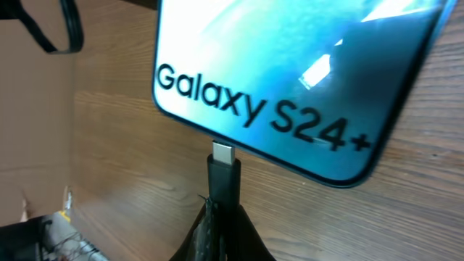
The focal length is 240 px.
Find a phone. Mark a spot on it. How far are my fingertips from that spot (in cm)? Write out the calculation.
Where the fingertips would meet: pixel (229, 215), depth ≈ 9.5 cm
Phone: pixel (284, 73), depth ≈ 5.9 cm
Forward = object depth − fingertip depth = 5.9 − 9.5 = -3.6 cm
Right of the fingertips ≈ 1.4 cm
Down from the fingertips ≈ -4.9 cm
Total distance = √(forward² + right² + down²) = √((-3.6)² + 1.4² + (-4.9)²) = 6.2 cm
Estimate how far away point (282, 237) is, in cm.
33.0
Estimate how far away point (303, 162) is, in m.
0.06
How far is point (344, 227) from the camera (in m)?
0.28
